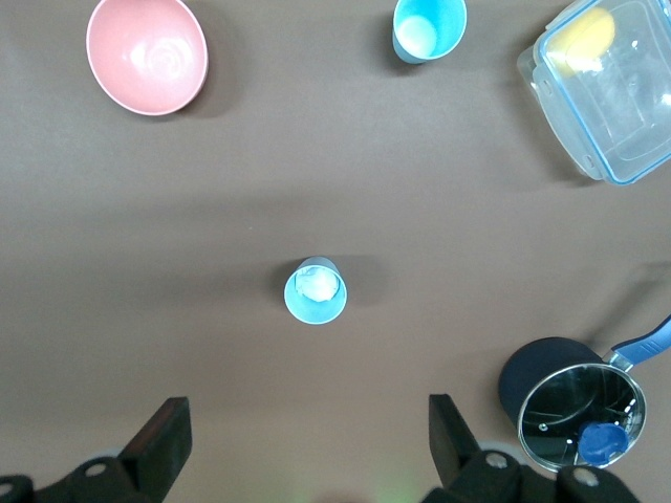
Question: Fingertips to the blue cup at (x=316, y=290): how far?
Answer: 15.7 inches

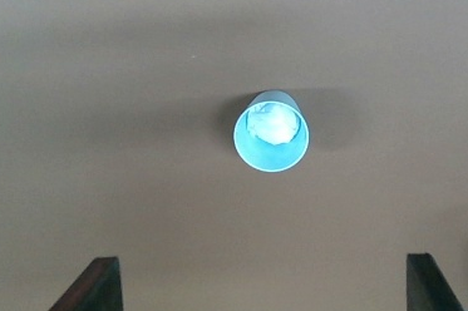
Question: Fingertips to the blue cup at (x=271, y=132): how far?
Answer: 15.6 inches

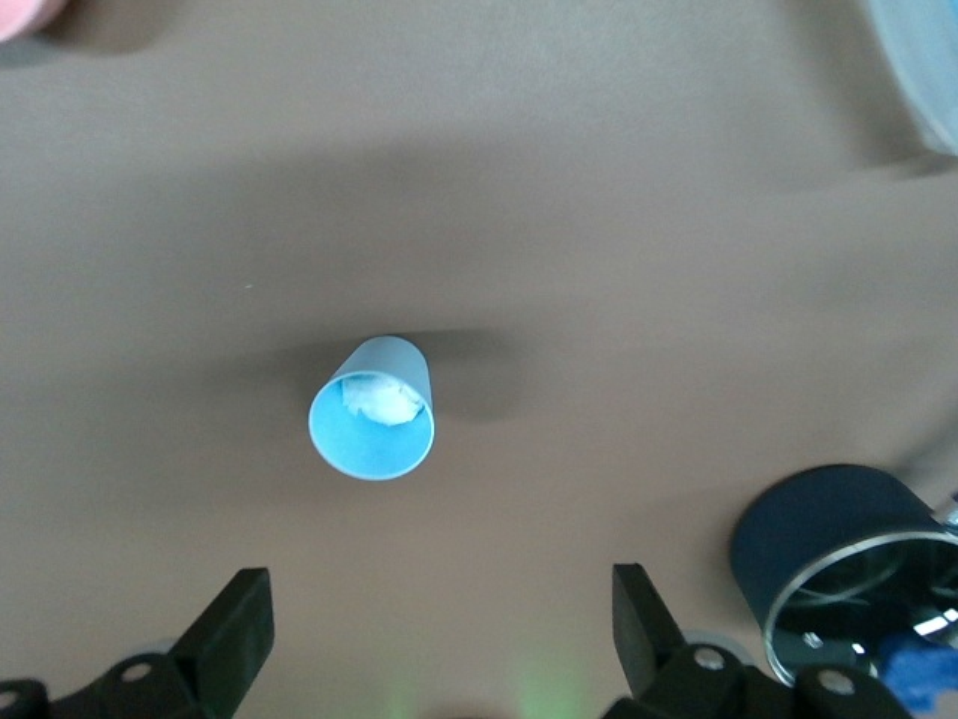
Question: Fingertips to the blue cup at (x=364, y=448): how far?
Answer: 9.5 inches

